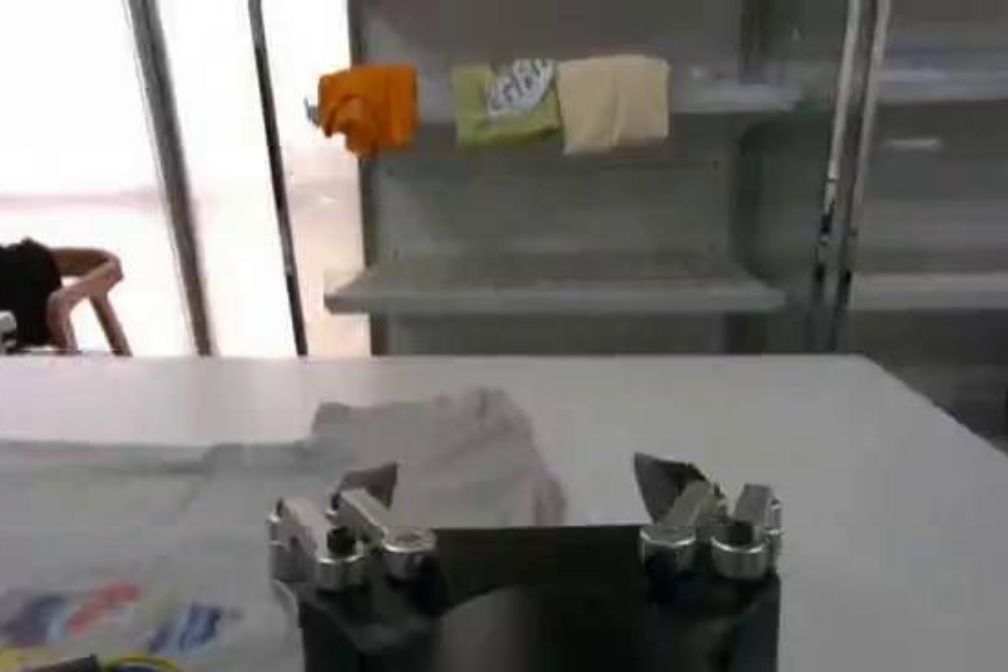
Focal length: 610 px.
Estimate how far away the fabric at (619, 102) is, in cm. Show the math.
True size ≈ 18.6 cm
Opposite edges: (562, 108), (667, 98)
Size in pixels = √((667 - 562)² + (108 - 98)²) = 105 px
Distance from the camera = focal length · true size / size in pixels = 610 · 18.6 / 105 = 108.1 cm
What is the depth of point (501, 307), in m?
1.204
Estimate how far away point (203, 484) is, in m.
0.442
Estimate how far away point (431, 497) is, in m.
0.408
